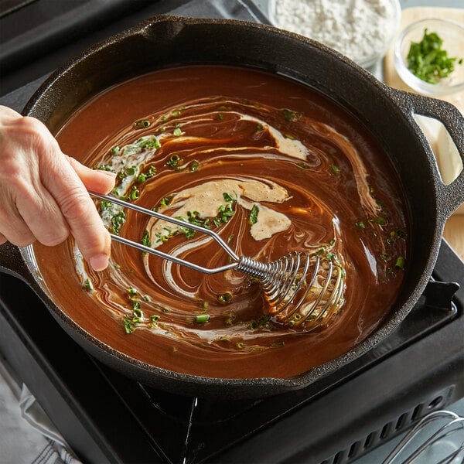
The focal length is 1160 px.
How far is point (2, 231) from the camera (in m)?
0.68
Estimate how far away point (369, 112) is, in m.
0.82
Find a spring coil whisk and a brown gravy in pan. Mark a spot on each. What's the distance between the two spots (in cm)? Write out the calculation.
Spring coil whisk: at (280, 278), depth ~ 73.7 cm
Brown gravy in pan: at (241, 196), depth ~ 79.9 cm
Difference in the image plane ~ 5.9 cm
Depth difference = 79.9 - 73.7 = 6.2 cm
Total distance = sqrt(difference in the image plane**2 + depth difference**2) = sqrt(5.9**2 + 6.2**2) = 8.6 cm
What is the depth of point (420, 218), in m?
0.79
